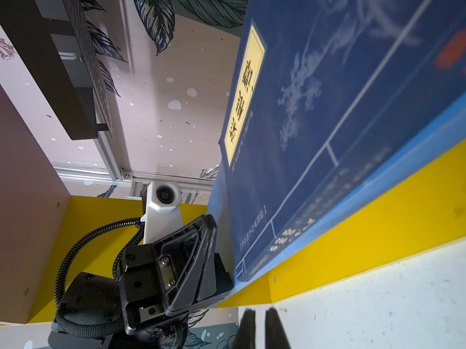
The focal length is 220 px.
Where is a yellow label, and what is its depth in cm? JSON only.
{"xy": [255, 49], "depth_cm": 12.9}
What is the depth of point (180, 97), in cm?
52.1
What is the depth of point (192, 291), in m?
0.197
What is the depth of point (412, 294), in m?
0.203
